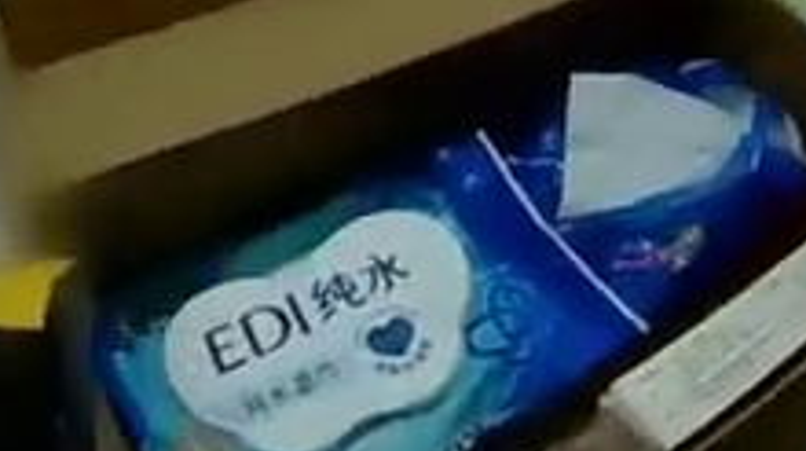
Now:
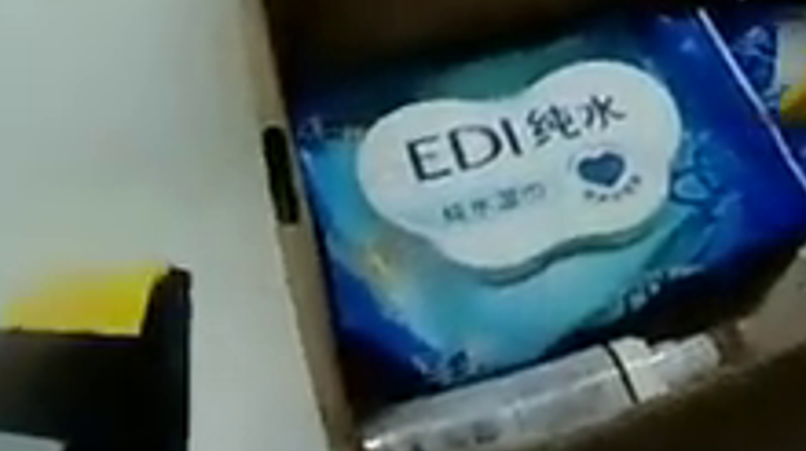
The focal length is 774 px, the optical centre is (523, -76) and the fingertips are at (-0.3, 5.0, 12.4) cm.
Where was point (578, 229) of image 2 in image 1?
[376, 405]
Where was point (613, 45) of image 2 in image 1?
[393, 193]
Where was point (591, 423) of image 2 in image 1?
out of view
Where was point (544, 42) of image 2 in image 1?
[323, 200]
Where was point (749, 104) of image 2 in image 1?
[540, 232]
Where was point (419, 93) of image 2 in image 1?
[213, 274]
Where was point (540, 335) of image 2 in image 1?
out of view
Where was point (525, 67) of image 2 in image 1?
[306, 234]
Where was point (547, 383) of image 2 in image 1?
out of view
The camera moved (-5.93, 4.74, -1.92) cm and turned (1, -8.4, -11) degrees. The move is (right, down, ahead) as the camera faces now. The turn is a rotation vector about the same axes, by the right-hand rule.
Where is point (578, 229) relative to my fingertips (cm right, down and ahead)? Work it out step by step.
Same point in image 1: (376, 405)
Lens distortion: too large to triangulate
Depth ≈ 22.2 cm
Right of the camera ≈ 1.7 cm
Down from the camera ≈ 9.3 cm
From the fingertips = (right, down, depth) − fingertips = (1.7, 9.3, 22.2) − (-0.3, 5.0, 12.4) = (2.0, 4.3, 9.8) cm
If I closed now, would that point be between the fingertips? no
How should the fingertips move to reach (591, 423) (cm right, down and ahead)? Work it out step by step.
Same point in image 1: out of view, so can't triangulate
Depth ≈ 14.2 cm
Right of the camera ≈ 1.5 cm
Down from the camera ≈ 10.8 cm
From the fingertips = (right, down, depth) − fingertips = (1.5, 10.8, 14.2) − (-0.3, 5.0, 12.4) = (1.8, 5.8, 1.8) cm
If I closed now, would that point be between the fingertips? no
